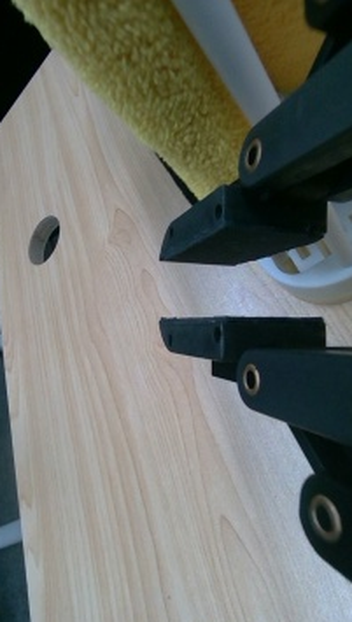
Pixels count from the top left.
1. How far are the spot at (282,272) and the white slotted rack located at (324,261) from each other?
1.9 cm
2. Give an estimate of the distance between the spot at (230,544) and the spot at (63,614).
13.7 cm
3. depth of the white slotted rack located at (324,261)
16.2 cm
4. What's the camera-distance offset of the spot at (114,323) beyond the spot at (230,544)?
9.1 cm
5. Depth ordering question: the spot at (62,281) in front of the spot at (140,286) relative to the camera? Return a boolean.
false
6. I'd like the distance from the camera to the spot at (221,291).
22.6 cm
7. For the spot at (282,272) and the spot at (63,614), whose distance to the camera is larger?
the spot at (63,614)
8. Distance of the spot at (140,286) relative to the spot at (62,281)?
9.6 cm
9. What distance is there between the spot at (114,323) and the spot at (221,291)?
8.9 cm
